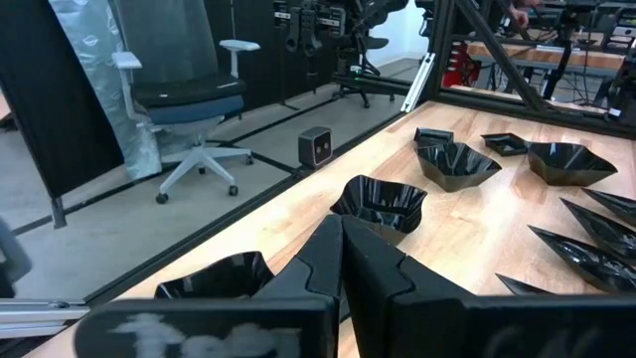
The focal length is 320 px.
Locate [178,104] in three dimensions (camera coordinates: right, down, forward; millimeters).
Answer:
(-651, -355, 1513)

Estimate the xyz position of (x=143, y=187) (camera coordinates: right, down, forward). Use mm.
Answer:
(-1000, 42, 1854)

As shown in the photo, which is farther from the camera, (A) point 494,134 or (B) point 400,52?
(B) point 400,52

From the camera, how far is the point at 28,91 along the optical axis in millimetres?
1288

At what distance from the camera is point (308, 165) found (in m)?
0.458

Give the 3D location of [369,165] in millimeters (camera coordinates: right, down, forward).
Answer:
(79, -22, 482)

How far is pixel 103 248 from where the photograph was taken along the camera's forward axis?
1429mm

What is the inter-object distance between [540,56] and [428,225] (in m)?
1.482

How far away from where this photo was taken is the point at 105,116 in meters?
1.578

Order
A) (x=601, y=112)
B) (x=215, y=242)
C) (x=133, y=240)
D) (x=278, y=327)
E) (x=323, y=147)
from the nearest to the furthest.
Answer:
(x=278, y=327) → (x=215, y=242) → (x=323, y=147) → (x=601, y=112) → (x=133, y=240)

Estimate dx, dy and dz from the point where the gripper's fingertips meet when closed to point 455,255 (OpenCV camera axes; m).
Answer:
(0.129, 0.057, 0.213)

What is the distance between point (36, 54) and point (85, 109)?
0.276 meters

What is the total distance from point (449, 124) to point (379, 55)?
3.108 meters

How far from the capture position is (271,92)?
293.4 centimetres

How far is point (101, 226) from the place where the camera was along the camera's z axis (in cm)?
155.7

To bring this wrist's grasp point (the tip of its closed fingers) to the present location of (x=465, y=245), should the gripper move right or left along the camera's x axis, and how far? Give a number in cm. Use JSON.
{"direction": "right", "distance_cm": 14.5}

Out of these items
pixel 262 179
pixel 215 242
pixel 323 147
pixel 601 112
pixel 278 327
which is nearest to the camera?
pixel 278 327

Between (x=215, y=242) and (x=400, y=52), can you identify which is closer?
(x=215, y=242)

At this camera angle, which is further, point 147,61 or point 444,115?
point 147,61

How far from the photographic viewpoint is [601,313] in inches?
1.36

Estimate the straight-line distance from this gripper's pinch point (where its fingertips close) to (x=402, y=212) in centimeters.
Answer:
26.6

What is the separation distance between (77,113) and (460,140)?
1.640m

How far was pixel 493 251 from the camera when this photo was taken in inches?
12.83

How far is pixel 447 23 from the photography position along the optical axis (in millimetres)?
675

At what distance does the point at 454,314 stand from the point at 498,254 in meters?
0.332

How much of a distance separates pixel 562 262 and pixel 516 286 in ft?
0.244

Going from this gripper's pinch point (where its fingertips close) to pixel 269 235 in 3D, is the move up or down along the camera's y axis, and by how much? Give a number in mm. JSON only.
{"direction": "down", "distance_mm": 41}
